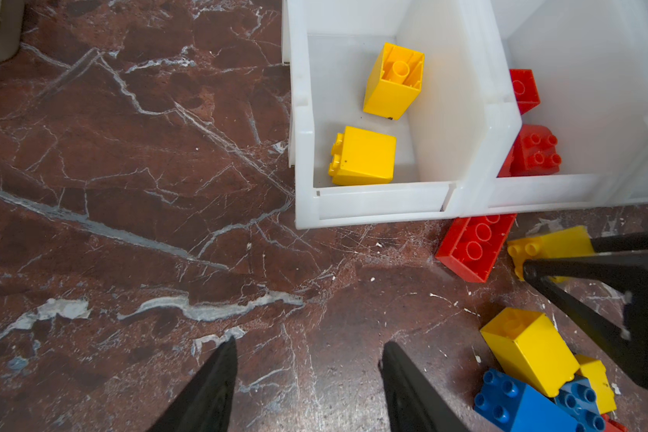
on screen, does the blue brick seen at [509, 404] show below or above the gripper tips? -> Below.
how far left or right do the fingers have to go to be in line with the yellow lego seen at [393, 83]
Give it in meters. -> Right: 0.062 m.
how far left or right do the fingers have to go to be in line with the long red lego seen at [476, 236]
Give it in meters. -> Right: 0.126 m.
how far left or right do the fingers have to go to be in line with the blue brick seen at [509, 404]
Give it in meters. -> Right: 0.132 m.
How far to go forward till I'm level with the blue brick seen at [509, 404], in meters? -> 0.035 m.
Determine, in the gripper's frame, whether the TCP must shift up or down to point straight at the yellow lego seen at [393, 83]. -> Up.
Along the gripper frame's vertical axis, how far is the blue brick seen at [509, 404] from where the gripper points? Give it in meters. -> Down: 0.095 m.
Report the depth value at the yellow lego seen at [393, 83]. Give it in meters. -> 0.187 m.
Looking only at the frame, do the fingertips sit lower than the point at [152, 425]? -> No.
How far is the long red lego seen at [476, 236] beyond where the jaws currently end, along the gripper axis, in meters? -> 0.103 m.
